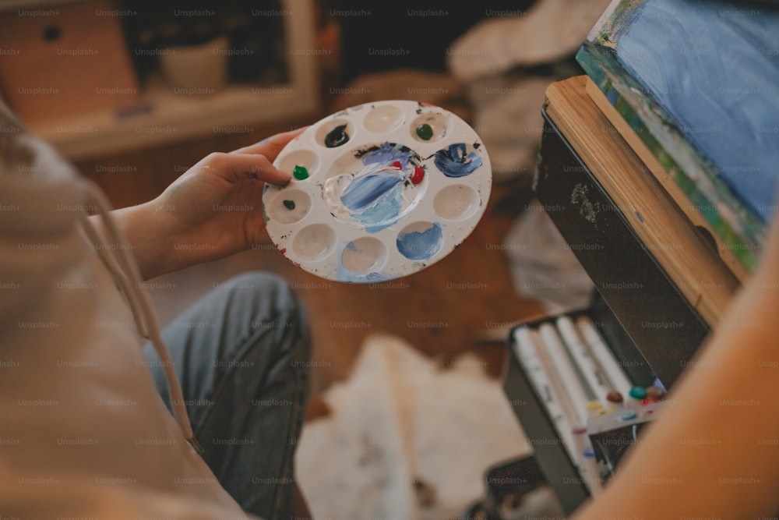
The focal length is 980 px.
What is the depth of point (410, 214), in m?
0.759
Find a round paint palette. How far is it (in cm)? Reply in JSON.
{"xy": [378, 191], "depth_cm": 78.2}
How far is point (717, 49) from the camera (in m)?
0.623
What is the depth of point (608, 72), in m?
0.673
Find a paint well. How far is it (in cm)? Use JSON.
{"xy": [373, 186], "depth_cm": 78.5}
